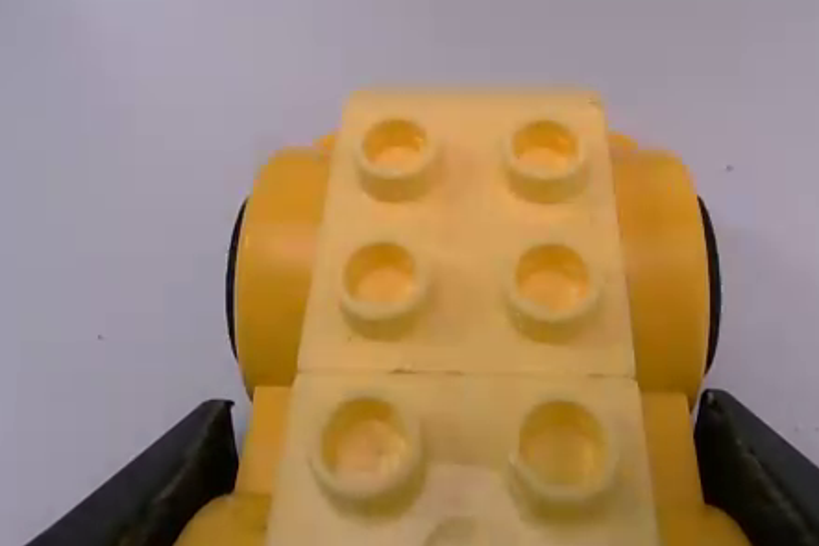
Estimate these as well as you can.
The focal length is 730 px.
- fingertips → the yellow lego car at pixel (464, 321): 3 cm
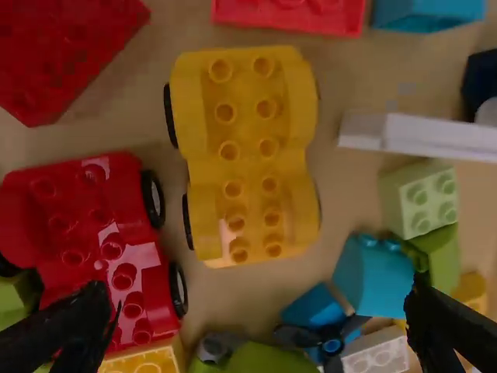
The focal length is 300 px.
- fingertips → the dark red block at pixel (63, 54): 11 cm
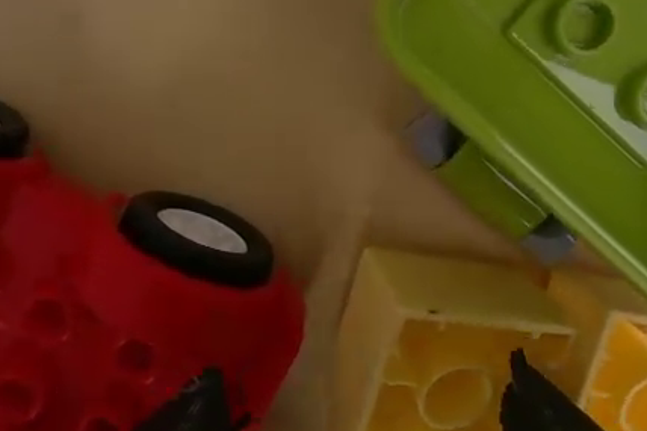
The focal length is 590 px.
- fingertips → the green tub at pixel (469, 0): 6 cm
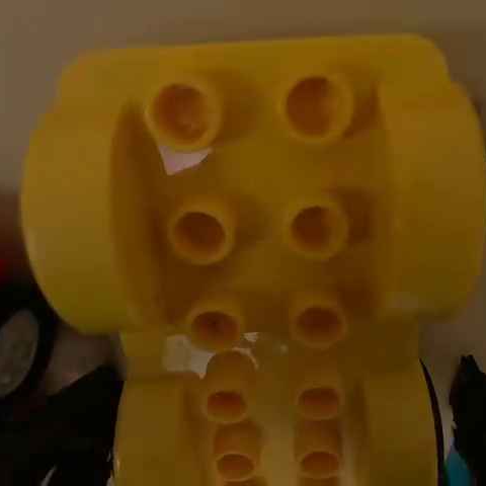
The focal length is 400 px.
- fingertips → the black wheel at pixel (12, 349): 6 cm
